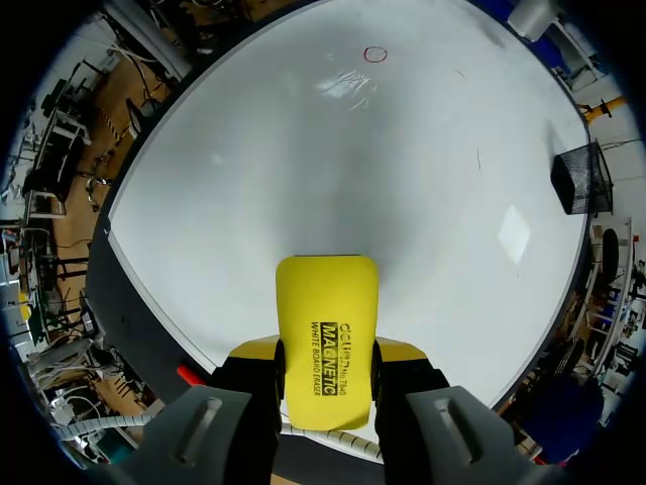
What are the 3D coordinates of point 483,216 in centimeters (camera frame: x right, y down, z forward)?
(15.0, -2.9, 16.3)

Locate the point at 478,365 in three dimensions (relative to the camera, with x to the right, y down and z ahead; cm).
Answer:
(17.1, 13.4, 16.9)

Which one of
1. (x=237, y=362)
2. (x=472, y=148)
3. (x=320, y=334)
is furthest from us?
(x=472, y=148)

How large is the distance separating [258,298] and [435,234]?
159 millimetres

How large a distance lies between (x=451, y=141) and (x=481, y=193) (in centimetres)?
5.8

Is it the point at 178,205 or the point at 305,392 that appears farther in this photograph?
the point at 178,205

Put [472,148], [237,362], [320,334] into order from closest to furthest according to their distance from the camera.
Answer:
[237,362], [320,334], [472,148]

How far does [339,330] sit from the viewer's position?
0.312 feet

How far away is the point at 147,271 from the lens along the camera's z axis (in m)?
0.170

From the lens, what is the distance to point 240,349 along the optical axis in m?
0.084

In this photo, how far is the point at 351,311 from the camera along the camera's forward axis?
9.6 centimetres

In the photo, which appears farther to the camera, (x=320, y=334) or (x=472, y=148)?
(x=472, y=148)

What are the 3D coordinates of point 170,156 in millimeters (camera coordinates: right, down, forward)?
(-169, -98, 166)

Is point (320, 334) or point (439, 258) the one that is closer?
point (320, 334)

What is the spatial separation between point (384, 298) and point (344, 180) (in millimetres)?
101

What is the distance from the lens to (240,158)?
0.165 metres

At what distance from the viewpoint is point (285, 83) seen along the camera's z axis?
0.162 m

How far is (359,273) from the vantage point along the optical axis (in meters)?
0.098

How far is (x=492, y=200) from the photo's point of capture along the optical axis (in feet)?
0.532

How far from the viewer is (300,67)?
16.1cm

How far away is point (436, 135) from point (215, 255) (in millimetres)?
229

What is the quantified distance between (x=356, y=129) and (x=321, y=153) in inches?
1.50

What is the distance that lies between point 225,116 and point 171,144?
7.3cm
